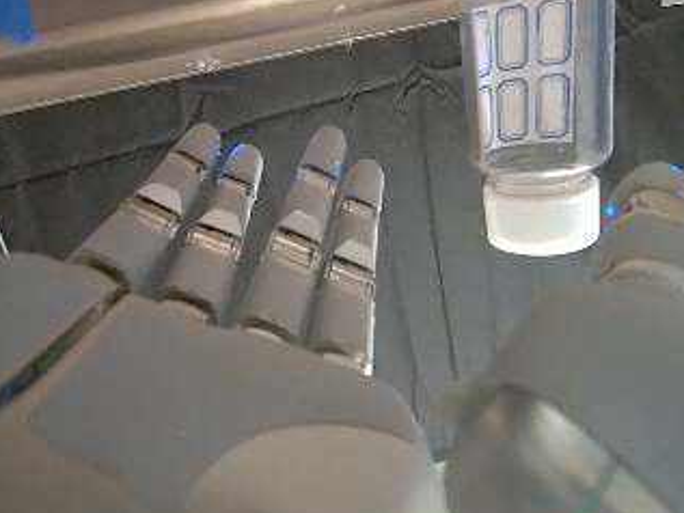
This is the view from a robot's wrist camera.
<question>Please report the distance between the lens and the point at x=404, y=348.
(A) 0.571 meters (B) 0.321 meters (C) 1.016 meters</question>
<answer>C</answer>
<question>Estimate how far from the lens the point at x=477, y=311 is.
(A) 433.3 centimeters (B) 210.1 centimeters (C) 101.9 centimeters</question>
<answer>C</answer>
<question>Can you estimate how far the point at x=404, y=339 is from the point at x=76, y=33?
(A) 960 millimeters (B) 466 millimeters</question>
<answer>A</answer>
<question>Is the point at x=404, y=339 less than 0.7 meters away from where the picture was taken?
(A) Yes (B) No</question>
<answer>B</answer>
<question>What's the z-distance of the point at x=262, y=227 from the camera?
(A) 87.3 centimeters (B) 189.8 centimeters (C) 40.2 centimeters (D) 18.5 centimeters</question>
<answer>A</answer>
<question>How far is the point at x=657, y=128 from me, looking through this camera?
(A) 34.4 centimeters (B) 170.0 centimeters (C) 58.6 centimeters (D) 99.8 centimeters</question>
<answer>D</answer>
